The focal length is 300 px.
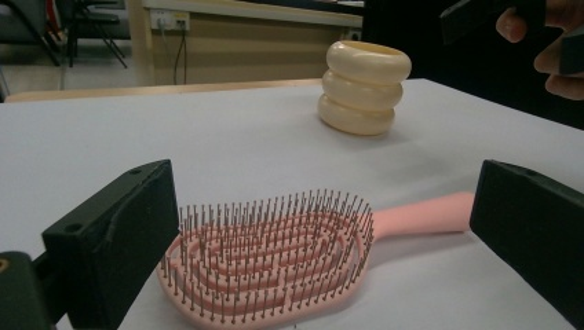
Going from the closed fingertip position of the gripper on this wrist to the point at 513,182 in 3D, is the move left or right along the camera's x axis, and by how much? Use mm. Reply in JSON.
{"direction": "right", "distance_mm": 40}

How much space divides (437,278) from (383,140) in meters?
0.213

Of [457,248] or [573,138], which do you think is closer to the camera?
[457,248]

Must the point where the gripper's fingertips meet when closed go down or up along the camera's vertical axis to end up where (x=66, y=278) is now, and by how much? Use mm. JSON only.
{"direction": "down", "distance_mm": 20}

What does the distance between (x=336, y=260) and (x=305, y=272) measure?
2.3 centimetres

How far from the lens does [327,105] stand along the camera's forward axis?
0.379 meters

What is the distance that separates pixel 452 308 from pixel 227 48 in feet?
5.413

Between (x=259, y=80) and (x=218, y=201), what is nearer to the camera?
(x=218, y=201)

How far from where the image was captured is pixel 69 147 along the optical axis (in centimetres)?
26.6

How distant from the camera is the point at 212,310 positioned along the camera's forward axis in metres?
0.141

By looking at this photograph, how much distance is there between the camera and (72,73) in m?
2.524

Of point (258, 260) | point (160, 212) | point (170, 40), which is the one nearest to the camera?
point (160, 212)

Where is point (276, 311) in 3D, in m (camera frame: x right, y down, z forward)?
(-0.008, 0.074, 0.151)

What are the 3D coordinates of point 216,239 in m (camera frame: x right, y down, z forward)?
(-0.042, 0.042, 0.168)

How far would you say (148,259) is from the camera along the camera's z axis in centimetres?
7.6

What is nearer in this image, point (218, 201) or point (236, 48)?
point (218, 201)

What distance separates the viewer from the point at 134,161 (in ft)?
0.860

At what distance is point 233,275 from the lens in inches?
5.95

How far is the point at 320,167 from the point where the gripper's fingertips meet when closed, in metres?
0.188

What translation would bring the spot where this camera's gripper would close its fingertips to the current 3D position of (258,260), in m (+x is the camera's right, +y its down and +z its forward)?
(-0.028, 0.049, 0.049)

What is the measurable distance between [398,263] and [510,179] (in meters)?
0.148

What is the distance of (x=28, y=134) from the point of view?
27.8cm

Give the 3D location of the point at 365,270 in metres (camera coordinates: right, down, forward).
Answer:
(0.044, 0.063, 0.179)

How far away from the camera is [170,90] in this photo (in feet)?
1.592

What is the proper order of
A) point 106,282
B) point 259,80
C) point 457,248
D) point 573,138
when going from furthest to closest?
1. point 259,80
2. point 573,138
3. point 457,248
4. point 106,282

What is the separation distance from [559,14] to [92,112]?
448mm

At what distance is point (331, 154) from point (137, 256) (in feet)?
0.881
